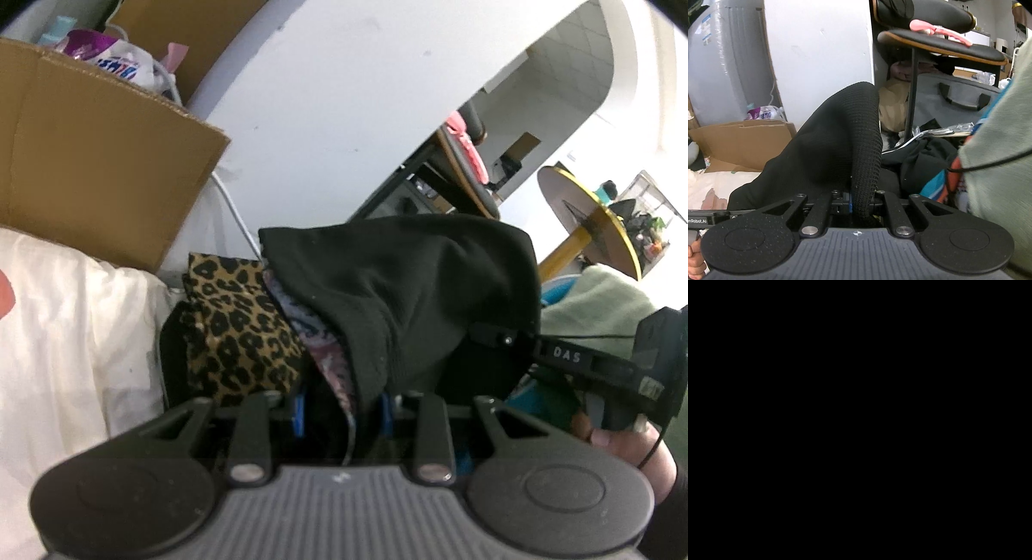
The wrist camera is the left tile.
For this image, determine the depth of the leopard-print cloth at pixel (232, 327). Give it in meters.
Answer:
Its depth is about 0.293 meters.
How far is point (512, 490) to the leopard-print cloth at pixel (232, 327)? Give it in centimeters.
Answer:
Around 28.3 centimeters.
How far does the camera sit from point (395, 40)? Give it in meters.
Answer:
The depth is 0.276 meters.
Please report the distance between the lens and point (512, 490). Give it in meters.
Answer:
That's 0.050 meters.
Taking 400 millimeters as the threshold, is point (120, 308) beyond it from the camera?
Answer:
no
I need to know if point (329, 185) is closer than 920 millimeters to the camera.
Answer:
yes
